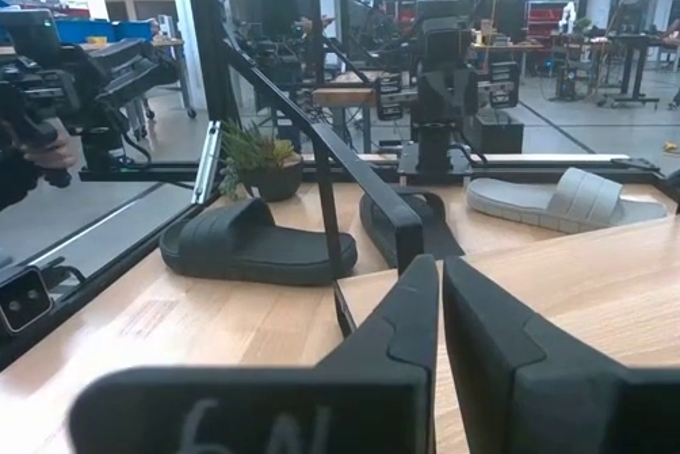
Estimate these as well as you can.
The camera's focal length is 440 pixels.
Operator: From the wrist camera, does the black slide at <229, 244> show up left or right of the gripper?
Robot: Left, judging by the image.
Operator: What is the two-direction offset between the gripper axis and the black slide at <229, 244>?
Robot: The gripper should go 18.7 centimetres to the left and 13.8 centimetres down.
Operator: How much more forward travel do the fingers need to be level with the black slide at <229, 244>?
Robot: About 31.7 centimetres.
